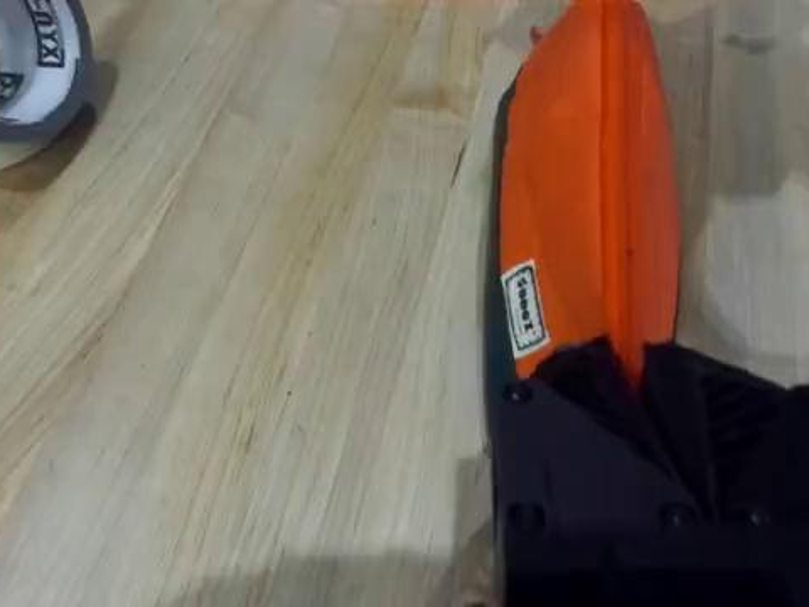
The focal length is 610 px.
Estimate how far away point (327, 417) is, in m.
0.268
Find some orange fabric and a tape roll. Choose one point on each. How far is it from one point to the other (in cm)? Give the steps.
Orange fabric: pixel (587, 194), depth: about 21.9 cm
Tape roll: pixel (34, 100), depth: about 30.4 cm
Gap in the image plane: about 26.7 cm
Depth gap = 30.4 - 21.9 = 8.5 cm
Distance = sqrt(gap in the image plane^2 + depth gap^2) = sqrt(26.7^2 + 8.5^2) = 28.0 cm
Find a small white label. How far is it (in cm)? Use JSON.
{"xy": [528, 329], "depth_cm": 23.1}
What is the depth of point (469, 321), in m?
0.291
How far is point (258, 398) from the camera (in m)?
0.270
